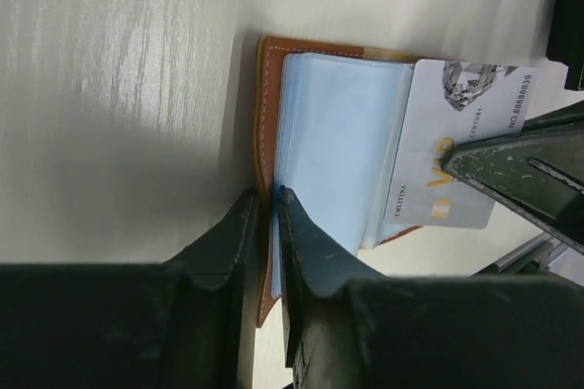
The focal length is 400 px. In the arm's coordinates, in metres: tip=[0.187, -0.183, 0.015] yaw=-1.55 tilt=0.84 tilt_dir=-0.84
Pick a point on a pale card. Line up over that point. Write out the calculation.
Pale card: at (418, 136)
Where the gripper would land: (268, 197)
Offset right in the image ≈ 0.076 m
Offset up in the image ≈ 0.010 m
Image right, in the arm's axes = (cos(yaw), sin(yaw)) = (cos(-1.55), sin(-1.55)) = (0.021, -1.000)
Image up, in the arm's axes = (-sin(yaw), cos(yaw)) = (1.000, 0.021)
Move = offset right × image right + offset up × image up = 0.076 × (0.021, -1.000) + 0.010 × (1.000, 0.021) = (0.012, -0.076) m
New position = tip + move = (0.187, -0.183) + (0.012, -0.076) = (0.199, -0.259) m
Length of the move = √(0.012² + (-0.076)²) = 0.077 m
Already lined up (within 0.02 m)? 0.077 ≥ 0.02, so no
